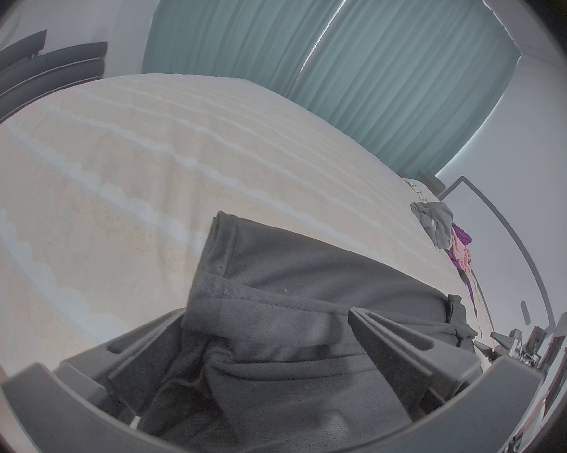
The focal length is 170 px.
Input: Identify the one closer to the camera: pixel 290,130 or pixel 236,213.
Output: I'd say pixel 236,213.
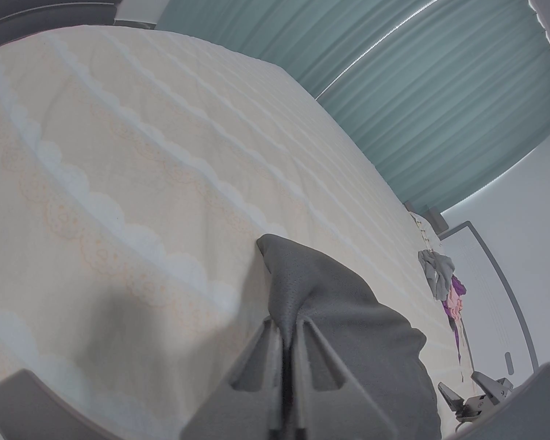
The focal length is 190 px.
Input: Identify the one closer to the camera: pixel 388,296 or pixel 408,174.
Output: I'd say pixel 388,296.
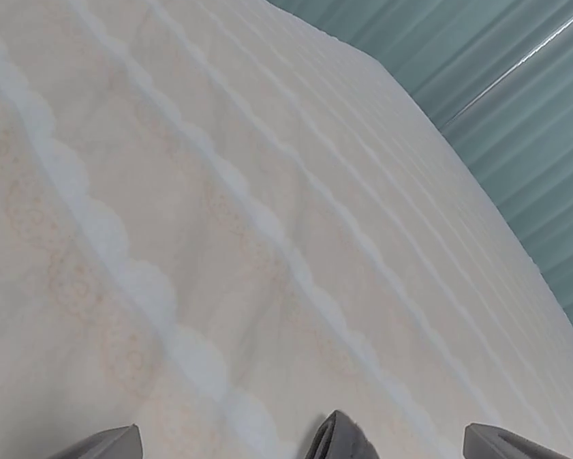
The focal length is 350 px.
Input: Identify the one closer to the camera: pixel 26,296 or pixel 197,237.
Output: I'd say pixel 26,296.
